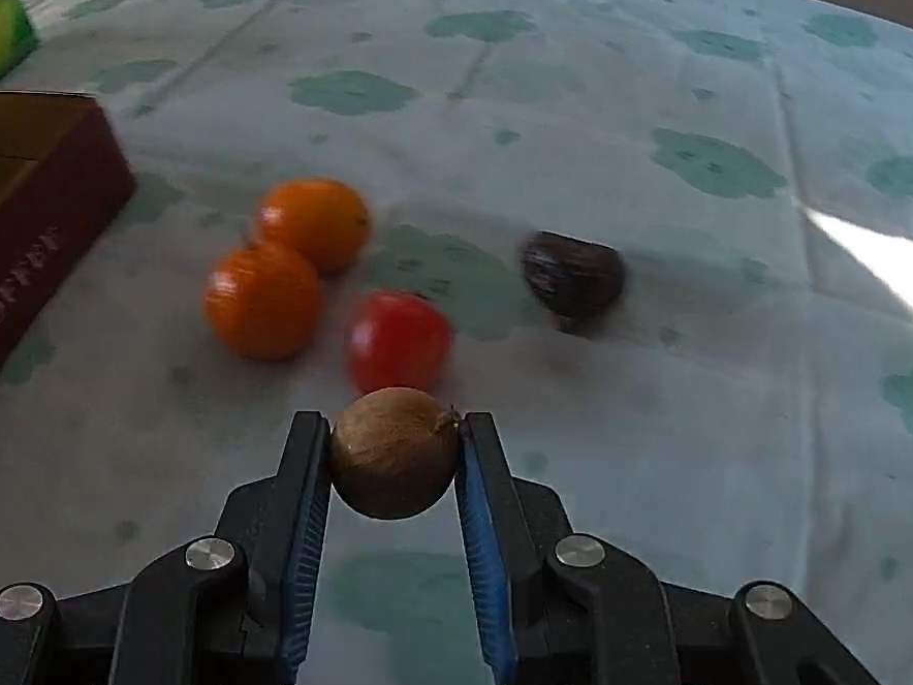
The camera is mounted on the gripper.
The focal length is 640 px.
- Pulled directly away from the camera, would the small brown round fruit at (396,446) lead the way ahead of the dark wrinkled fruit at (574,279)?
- no
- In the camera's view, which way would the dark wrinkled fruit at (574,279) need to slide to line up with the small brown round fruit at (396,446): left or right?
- left
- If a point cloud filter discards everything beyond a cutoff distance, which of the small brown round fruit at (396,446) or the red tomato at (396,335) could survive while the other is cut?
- the small brown round fruit
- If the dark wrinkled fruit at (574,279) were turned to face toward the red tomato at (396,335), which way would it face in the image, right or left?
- left
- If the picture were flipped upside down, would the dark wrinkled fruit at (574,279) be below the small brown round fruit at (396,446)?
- yes
